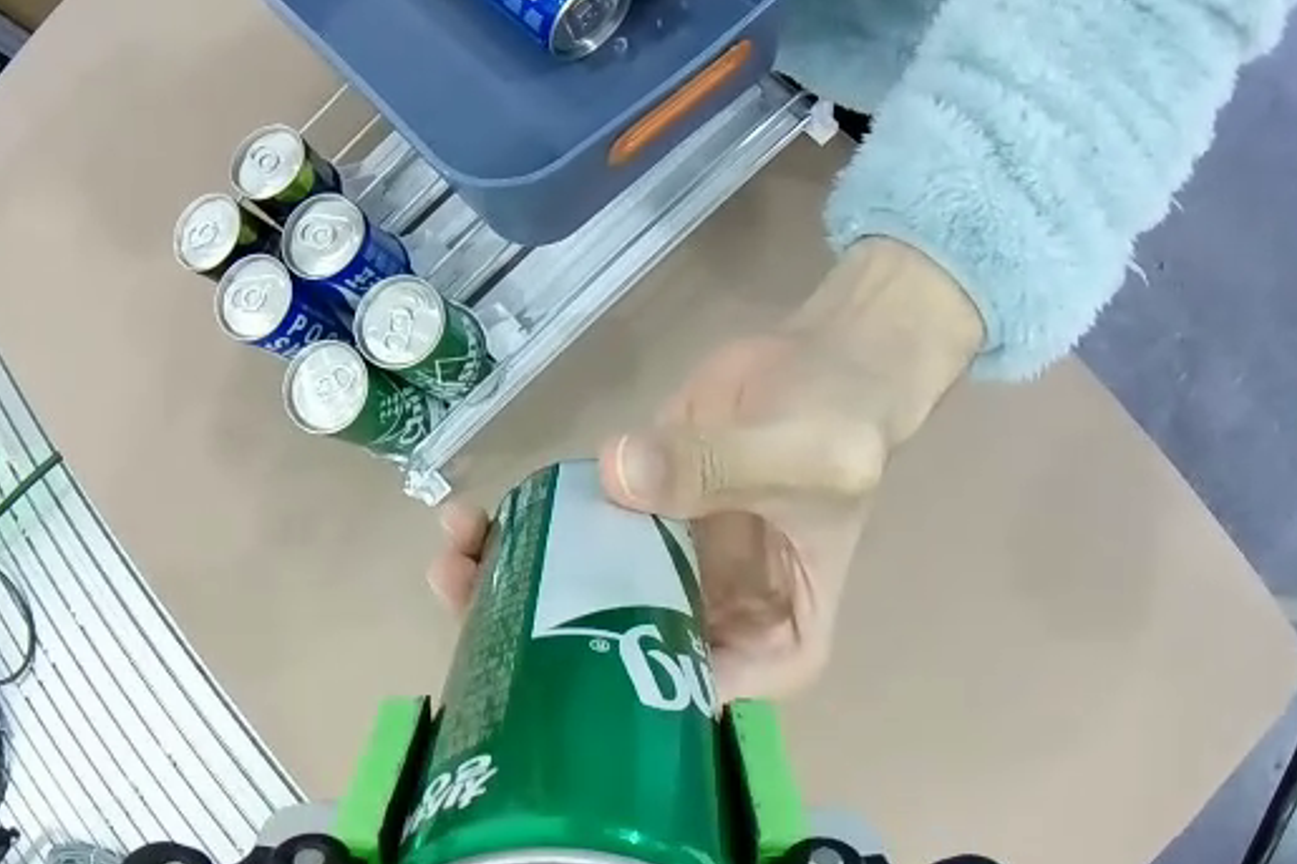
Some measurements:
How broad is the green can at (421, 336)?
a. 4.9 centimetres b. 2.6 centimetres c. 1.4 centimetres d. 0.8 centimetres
a.
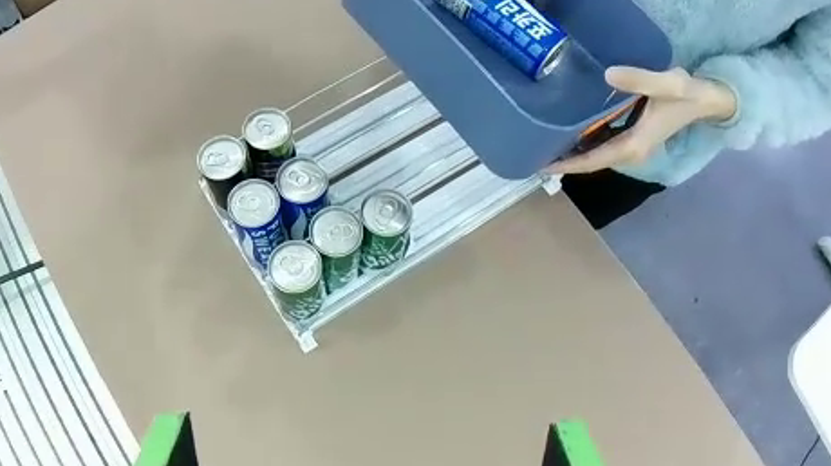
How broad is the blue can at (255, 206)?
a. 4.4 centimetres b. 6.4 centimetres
a.
